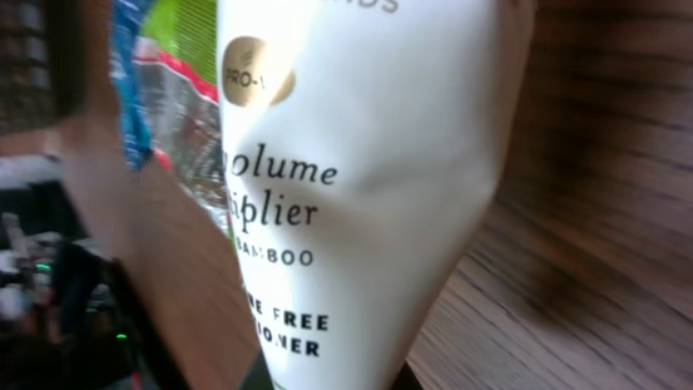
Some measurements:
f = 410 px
Looking through the camera, point <490, 300> is about 15.2cm away.
From the lens, point <297, 208> is about 6.1cm away.
A string stretched from point <588, 221> to point <490, 300> would measure 4.6cm.
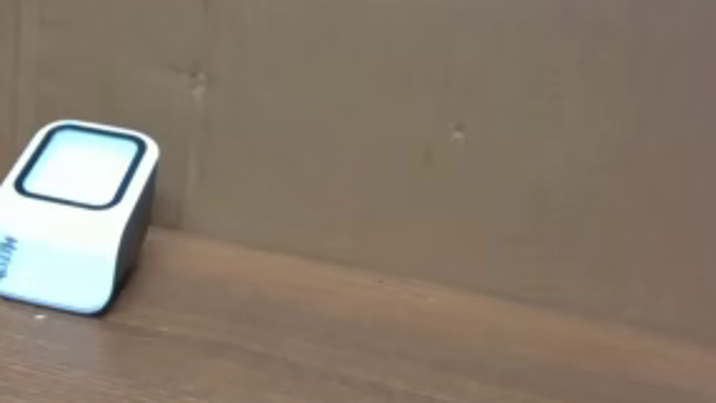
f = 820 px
Looking through the camera, point <186, 371> is about 45.9cm away.
From the lens, point <594, 299> is about 64.8cm away.
A string stretched from point <564, 249> to point <186, 371> would measure 31.2cm.
